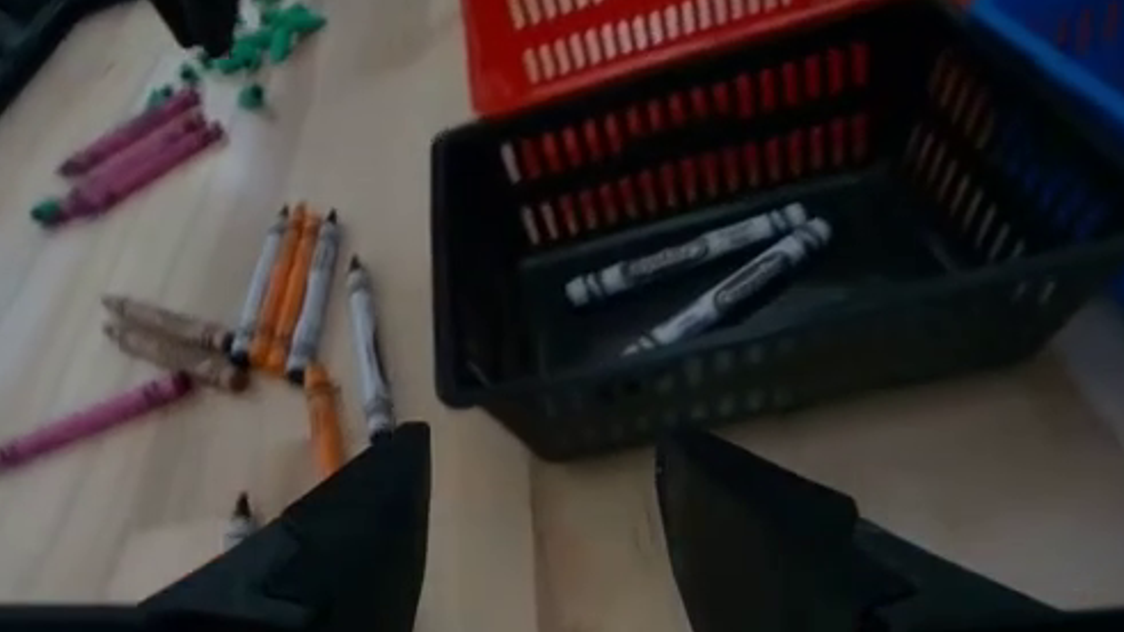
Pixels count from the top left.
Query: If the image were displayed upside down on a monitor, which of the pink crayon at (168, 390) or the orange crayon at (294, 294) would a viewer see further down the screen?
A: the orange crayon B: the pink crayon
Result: A
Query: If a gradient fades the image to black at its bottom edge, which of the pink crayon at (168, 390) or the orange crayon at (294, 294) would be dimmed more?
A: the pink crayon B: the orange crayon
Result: A
